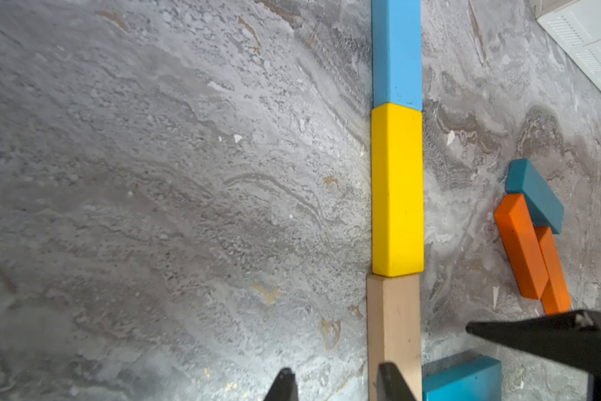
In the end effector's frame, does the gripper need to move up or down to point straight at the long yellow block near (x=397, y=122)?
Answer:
In gripper coordinates, pointing straight at the long yellow block near (x=397, y=122) requires the gripper to move up.
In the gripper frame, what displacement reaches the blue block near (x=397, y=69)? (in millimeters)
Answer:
Using the gripper's own axes, the move from the fingertips to the blue block near (x=397, y=69) is 33 mm right, 75 mm up and 121 mm forward.
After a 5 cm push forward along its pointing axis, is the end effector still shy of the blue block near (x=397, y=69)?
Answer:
yes
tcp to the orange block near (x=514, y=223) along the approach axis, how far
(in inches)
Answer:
5.9 in.
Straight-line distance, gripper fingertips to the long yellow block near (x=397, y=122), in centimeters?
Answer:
About 12.3 cm from the long yellow block near (x=397, y=122).
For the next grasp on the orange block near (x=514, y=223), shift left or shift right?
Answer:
right
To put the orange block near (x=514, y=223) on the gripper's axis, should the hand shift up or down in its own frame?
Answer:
In the gripper frame, pointing straight at the orange block near (x=514, y=223) requires the gripper to move down.
